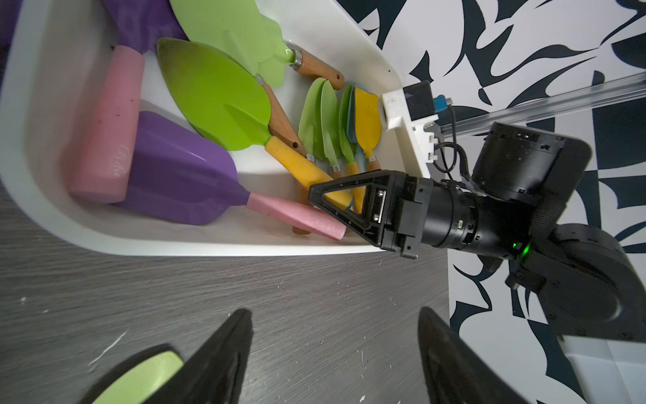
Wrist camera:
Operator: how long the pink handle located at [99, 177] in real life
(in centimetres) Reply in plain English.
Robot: It's about 10.2 centimetres long.
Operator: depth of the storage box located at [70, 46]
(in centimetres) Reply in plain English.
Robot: Its depth is about 15.0 centimetres.
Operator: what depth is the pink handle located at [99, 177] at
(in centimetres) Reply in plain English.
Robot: 13.2 centimetres.
